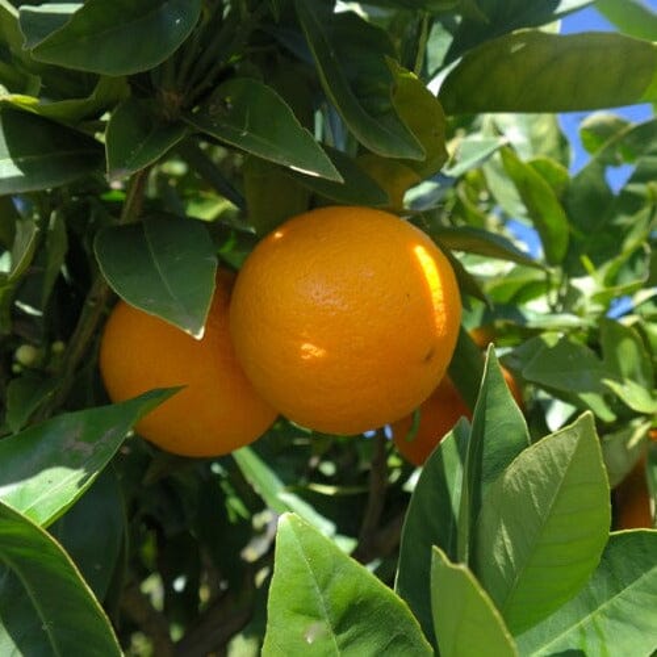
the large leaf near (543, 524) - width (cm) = 3.7
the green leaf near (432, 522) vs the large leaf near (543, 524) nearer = large leaf
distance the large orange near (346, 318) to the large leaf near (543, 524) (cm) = 11.8
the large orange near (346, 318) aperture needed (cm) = 7.9
